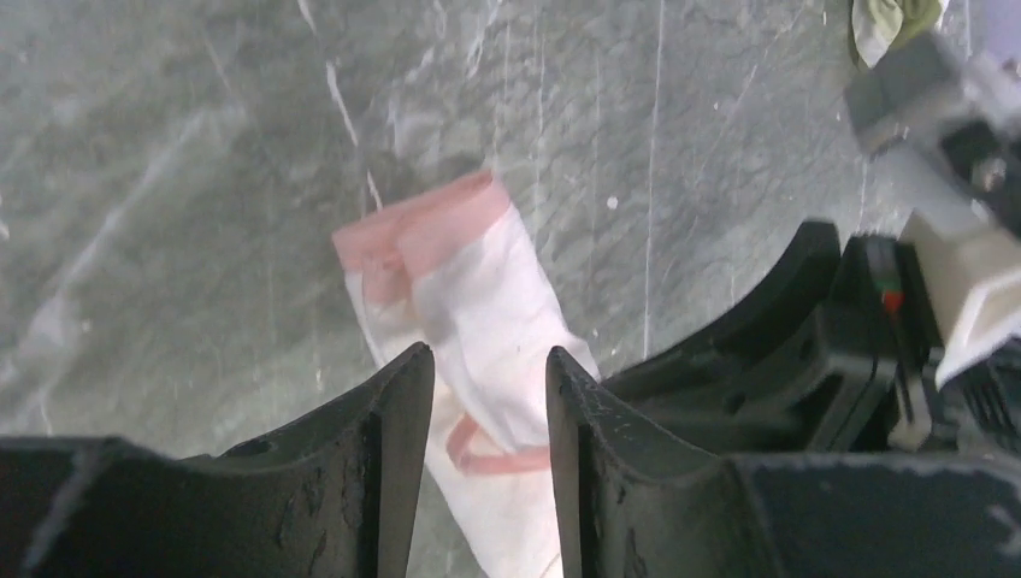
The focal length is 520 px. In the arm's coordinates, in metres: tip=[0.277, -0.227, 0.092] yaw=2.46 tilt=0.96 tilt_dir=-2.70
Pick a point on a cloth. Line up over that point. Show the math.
Cloth: at (444, 277)
Going straight down, the gripper lands at: (410, 328)
Gap right in the image ≈ 0.013 m
Gap up in the image ≈ 0.019 m
Image right, in the arm's axes = (cos(yaw), sin(yaw)) = (cos(2.46), sin(2.46)) = (-0.777, 0.630)
Image up, in the arm's axes = (-sin(yaw), cos(yaw)) = (-0.630, -0.777)
Move = gap right · image right + gap up · image up = 0.013 · (-0.777, 0.630) + 0.019 · (-0.630, -0.777) = (-0.022, -0.007) m
Goal = tip + move = (0.277, -0.227) + (-0.022, -0.007) = (0.255, -0.234) m
Length of the move = √((-0.022)² + (-0.007)²) = 0.023 m
Lined up before moving (within 0.02 m)? 0.023 ≥ 0.02, so no
